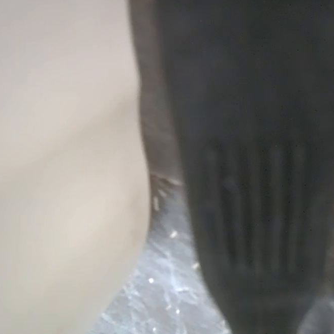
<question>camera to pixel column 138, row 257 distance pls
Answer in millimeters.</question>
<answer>86 millimeters</answer>
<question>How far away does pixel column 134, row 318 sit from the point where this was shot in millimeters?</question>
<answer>114 millimeters</answer>
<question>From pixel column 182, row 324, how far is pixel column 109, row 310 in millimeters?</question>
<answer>33 millimeters</answer>
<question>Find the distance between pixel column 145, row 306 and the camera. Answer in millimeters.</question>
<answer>105 millimeters</answer>
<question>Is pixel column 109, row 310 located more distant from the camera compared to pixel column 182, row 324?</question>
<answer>yes</answer>
